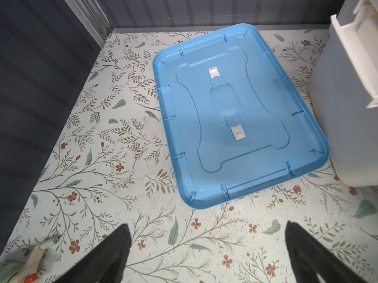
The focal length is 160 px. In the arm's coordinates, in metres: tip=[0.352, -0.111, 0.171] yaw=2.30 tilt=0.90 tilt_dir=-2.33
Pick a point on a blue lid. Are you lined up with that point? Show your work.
Blue lid: pixel (263, 110)
Spot straight below the gripper: (217, 224)
Gap right in the image: about 0.091 m
Gap up in the image: about 0.176 m
Image right, in the arm's axes = (cos(yaw), sin(yaw)) = (cos(2.30), sin(2.30)) = (-0.666, 0.746)
Image up, in the arm's axes = (-sin(yaw), cos(yaw)) = (-0.746, -0.666)
Move = gap right * image right + gap up * image up = 0.091 * (-0.666, 0.746) + 0.176 * (-0.746, -0.666) = (-0.192, -0.049) m
Goal = tip + move = (0.352, -0.111) + (-0.192, -0.049) = (0.160, -0.160) m
Length of the move = sqrt((-0.192)^2 + (-0.049)^2) = 0.198 m
Lined up (within 0.02 m)? 0.198 >= 0.02, so no
